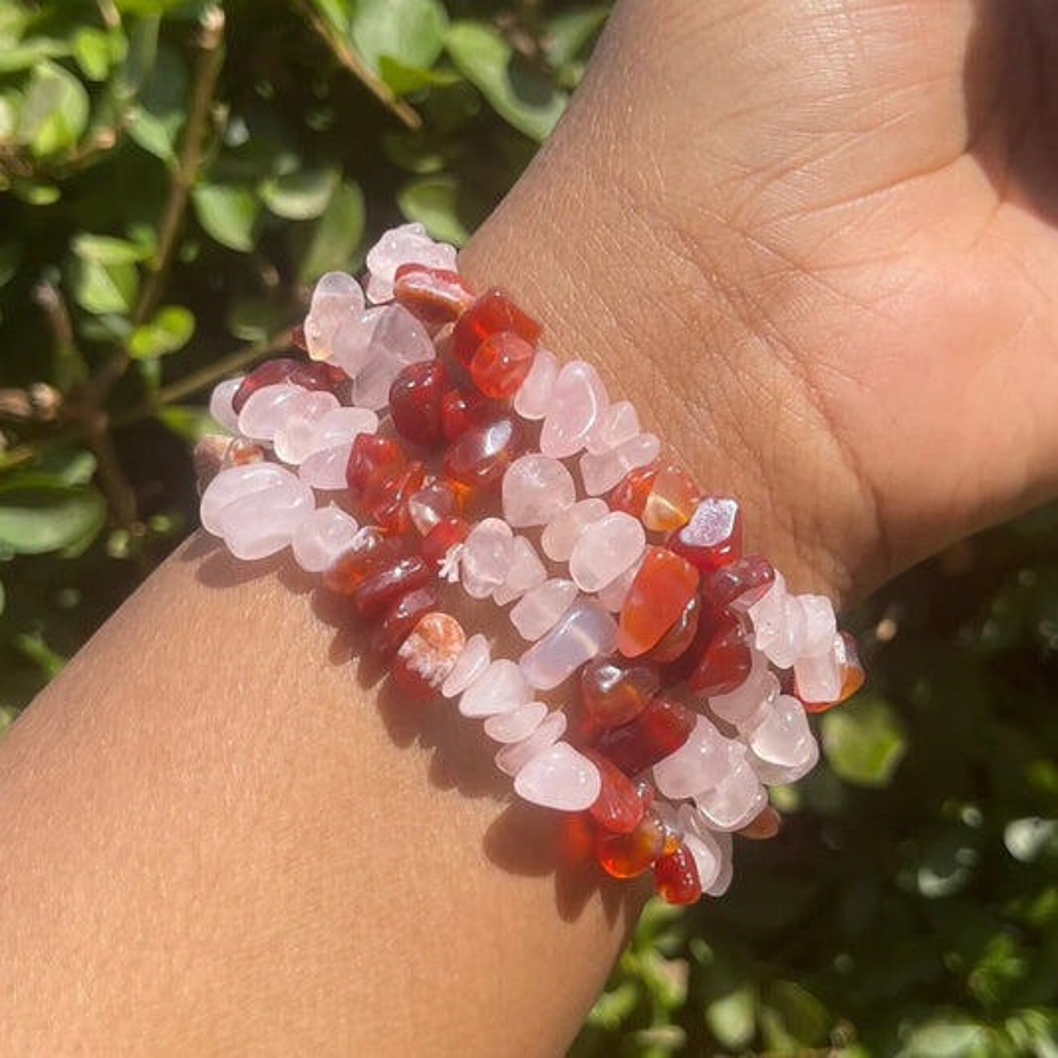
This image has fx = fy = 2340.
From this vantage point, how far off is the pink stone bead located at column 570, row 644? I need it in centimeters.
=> Approximately 22.5 cm
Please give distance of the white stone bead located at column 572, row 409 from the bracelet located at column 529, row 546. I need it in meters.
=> Approximately 0.014 m
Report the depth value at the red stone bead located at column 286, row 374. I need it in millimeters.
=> Approximately 238 mm
